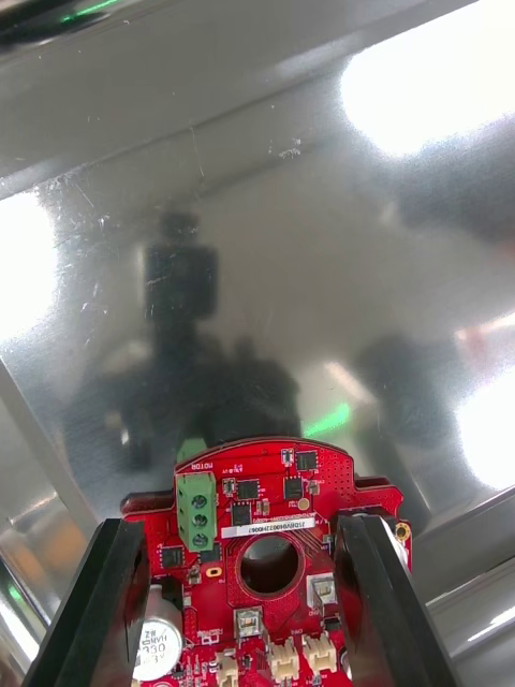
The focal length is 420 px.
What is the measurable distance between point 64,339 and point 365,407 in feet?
0.295

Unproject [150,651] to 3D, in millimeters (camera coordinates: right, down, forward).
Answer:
(-24, 79, 103)

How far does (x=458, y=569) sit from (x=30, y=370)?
0.153 meters

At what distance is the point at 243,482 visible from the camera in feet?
0.401

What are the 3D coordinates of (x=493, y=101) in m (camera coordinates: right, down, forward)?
(0.071, -0.067, 0.121)

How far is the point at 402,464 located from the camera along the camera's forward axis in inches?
5.33

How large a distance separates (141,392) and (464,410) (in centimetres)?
10.2

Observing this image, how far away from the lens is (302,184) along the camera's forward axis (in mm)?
117

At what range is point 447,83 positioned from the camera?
0.387 ft

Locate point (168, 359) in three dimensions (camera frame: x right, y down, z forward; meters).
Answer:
(-0.022, 0.007, 0.119)

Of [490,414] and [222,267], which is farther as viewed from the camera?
[490,414]

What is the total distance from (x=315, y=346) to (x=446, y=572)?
0.095 m

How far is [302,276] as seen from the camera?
121mm

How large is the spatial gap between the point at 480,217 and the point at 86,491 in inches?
5.59

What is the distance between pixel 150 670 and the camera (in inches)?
4.08

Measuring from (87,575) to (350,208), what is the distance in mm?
109

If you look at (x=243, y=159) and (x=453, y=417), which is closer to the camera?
(x=243, y=159)

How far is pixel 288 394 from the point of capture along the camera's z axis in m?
0.126

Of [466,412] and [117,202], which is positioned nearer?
[117,202]

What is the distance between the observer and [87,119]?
0.348 feet

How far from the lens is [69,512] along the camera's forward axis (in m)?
0.121
